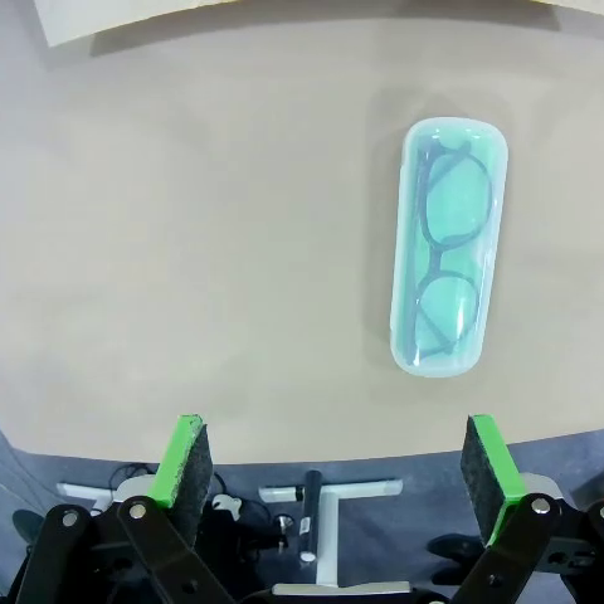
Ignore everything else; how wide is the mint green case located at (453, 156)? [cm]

6.1 centimetres, roughly.

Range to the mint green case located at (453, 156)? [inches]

It's 9.5 inches away.

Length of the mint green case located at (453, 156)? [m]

0.158 metres or so.

